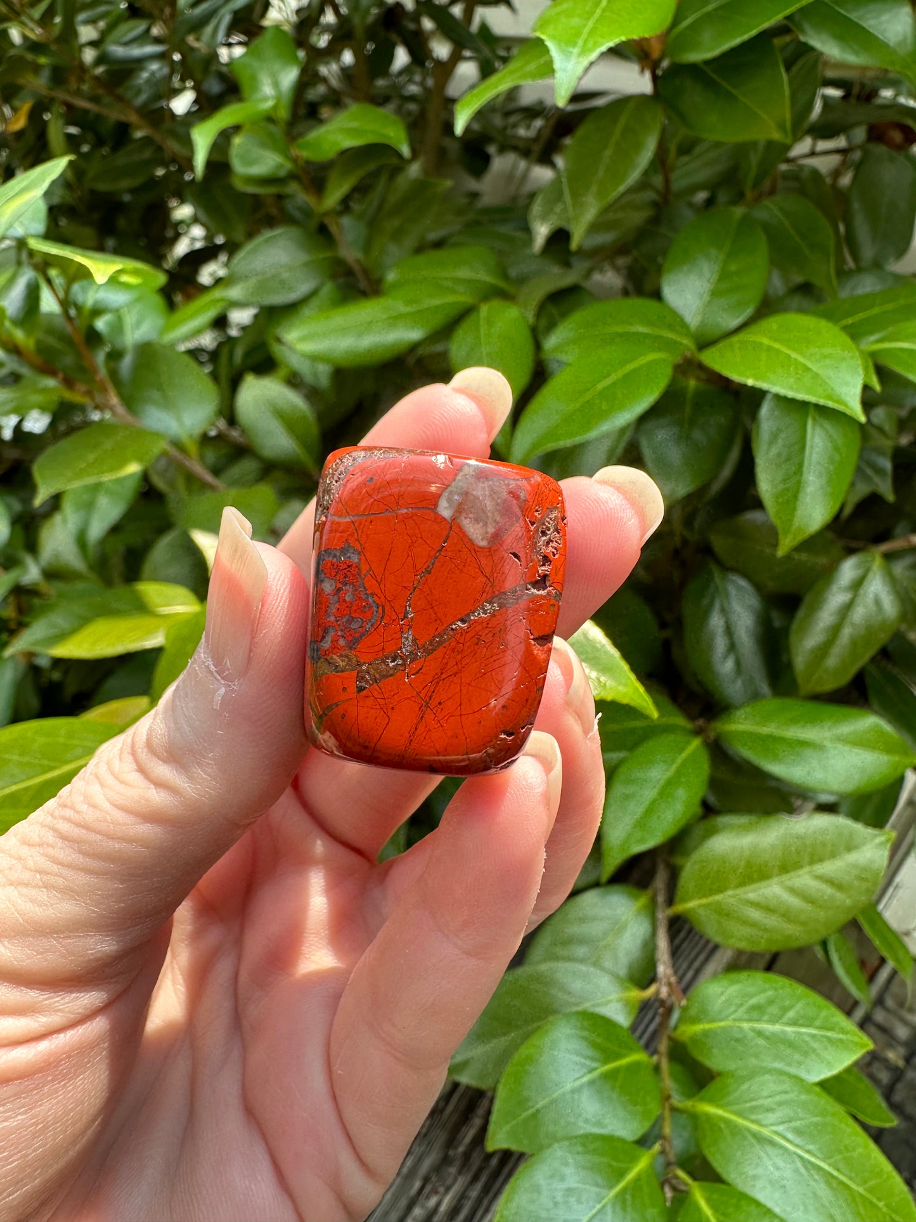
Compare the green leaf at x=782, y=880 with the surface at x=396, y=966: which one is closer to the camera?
The surface at x=396, y=966 is nearer.
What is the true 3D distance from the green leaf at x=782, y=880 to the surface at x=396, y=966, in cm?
Somewhere around 12.7 cm.
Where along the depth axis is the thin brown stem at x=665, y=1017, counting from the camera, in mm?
The depth is 386 mm.
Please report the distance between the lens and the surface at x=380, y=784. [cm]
38.2 cm or so.
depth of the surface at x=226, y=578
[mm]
Looks like 275 mm.
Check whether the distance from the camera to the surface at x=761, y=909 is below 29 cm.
No
